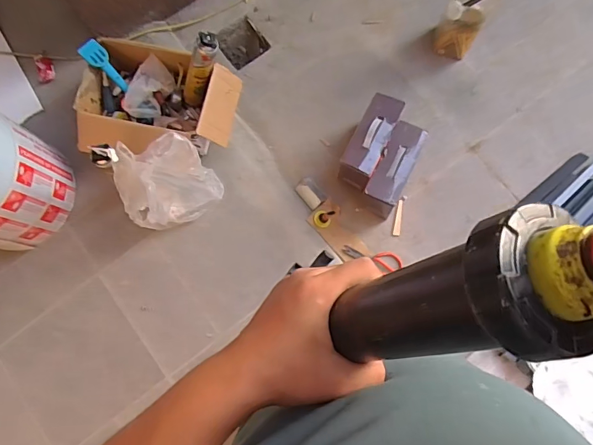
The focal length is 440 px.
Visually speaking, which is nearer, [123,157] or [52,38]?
[123,157]

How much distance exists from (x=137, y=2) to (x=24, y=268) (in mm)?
942

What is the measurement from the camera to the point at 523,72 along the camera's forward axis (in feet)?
5.031

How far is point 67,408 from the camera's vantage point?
1440 mm

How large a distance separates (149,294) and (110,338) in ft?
0.646

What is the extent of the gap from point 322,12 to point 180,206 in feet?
2.898

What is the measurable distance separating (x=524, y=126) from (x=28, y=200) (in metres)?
1.572

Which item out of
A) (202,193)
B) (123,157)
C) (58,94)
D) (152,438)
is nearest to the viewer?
(152,438)

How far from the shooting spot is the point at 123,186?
1.242m

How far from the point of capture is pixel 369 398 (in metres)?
0.279

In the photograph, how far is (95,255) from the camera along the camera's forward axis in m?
1.419

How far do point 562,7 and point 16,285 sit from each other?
2060mm

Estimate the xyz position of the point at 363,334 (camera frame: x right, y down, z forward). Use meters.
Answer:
(0.047, 0.079, 0.311)

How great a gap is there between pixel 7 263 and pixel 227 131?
83.4cm

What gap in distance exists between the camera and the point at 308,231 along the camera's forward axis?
1.422 m

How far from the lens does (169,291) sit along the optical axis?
1417mm

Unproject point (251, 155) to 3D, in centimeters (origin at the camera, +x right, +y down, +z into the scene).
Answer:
(-15.1, -22.4, 147.7)

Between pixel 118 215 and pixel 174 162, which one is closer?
pixel 174 162

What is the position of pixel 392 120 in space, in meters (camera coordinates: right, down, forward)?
(0.287, -0.305, 1.316)

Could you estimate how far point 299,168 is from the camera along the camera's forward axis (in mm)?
1489

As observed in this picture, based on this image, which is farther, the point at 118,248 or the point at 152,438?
the point at 118,248

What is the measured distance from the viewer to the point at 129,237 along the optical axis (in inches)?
56.11

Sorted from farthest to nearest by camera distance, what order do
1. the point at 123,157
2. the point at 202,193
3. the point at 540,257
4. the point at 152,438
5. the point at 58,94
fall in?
the point at 58,94, the point at 202,193, the point at 123,157, the point at 152,438, the point at 540,257
